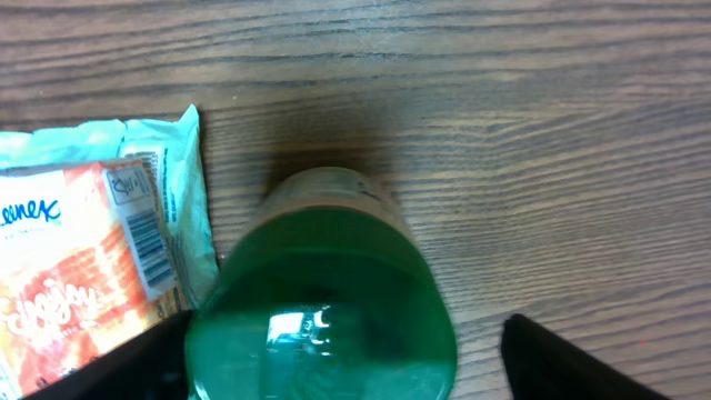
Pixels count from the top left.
Guess the length of the barcode at (153, 265). -> 24 millimeters.
How do the orange package and the teal packet compare, which is closer to the camera? -> The orange package.
How far is the barcode at (153, 265) from me, looking through this camera? -> 122 millimeters.
